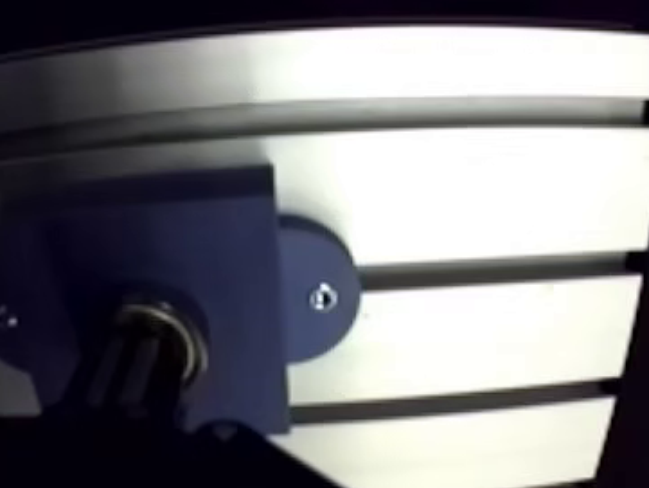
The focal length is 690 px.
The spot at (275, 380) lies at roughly 18.6 centimetres from the camera.
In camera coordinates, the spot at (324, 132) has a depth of 18.8 centimetres.
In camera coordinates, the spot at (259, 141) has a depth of 18.7 centimetres.
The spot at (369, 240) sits 20.1 centimetres from the camera.
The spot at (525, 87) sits 18.6 centimetres from the camera.
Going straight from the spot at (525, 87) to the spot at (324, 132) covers 5.9 centimetres.
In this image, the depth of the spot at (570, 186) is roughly 19.9 centimetres.
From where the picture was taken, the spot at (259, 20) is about 17.6 centimetres away.
